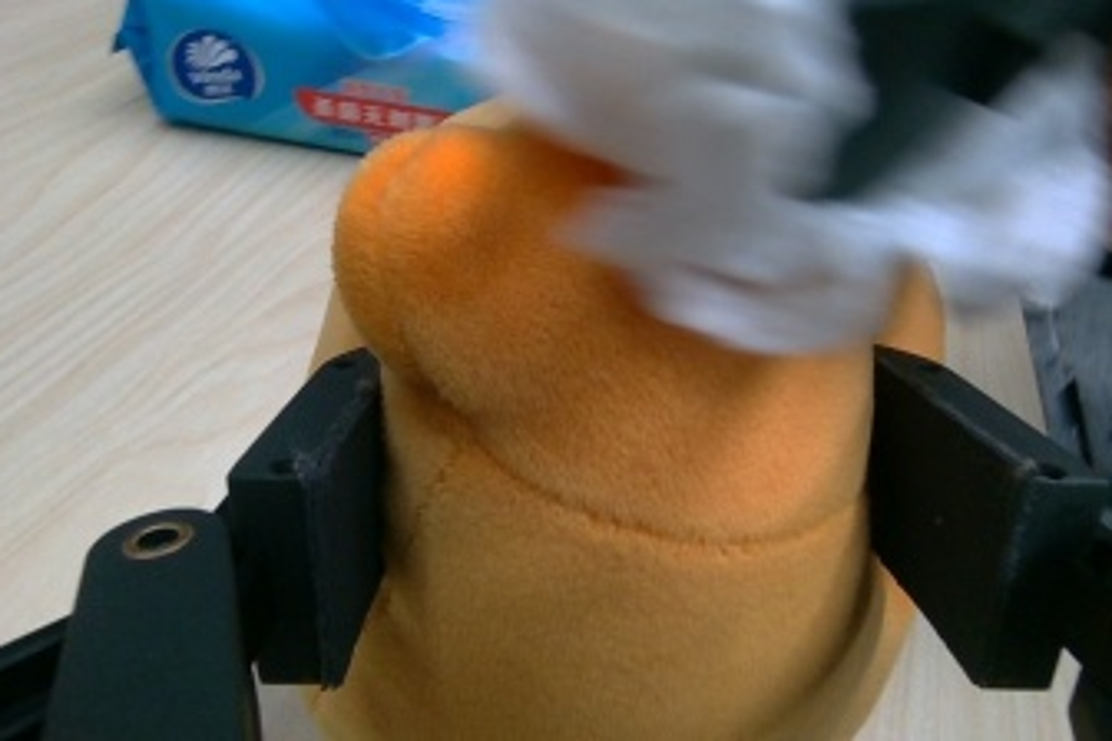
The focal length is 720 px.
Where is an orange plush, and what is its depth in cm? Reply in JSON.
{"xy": [607, 507], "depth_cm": 6.9}
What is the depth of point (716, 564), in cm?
7.1
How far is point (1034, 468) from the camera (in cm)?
6.8
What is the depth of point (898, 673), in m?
0.178
